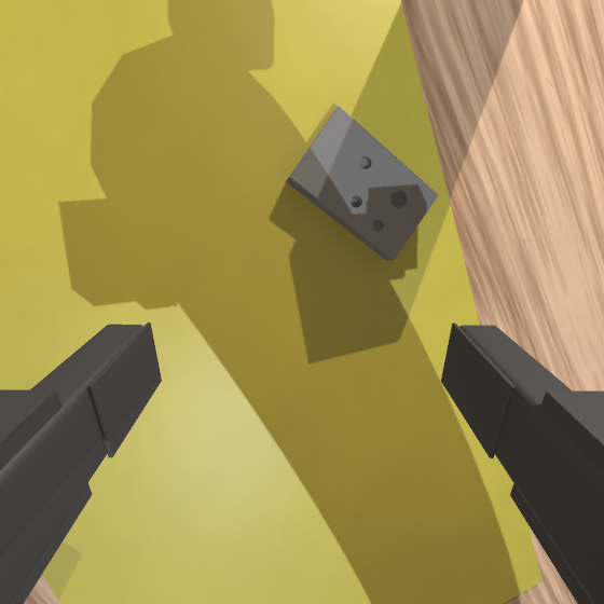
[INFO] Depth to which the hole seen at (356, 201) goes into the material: 0.6 cm
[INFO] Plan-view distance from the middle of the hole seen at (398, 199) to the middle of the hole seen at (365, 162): 2.2 cm
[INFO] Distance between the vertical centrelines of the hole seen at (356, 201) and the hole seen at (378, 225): 1.5 cm
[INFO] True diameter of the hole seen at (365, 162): 0.6 cm
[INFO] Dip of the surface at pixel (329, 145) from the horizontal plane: 0°
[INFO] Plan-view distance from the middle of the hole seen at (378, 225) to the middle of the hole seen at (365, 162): 2.8 cm
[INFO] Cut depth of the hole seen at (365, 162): 0.4 cm
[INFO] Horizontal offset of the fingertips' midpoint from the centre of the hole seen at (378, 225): 6.3 cm
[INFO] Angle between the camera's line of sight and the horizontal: 76°
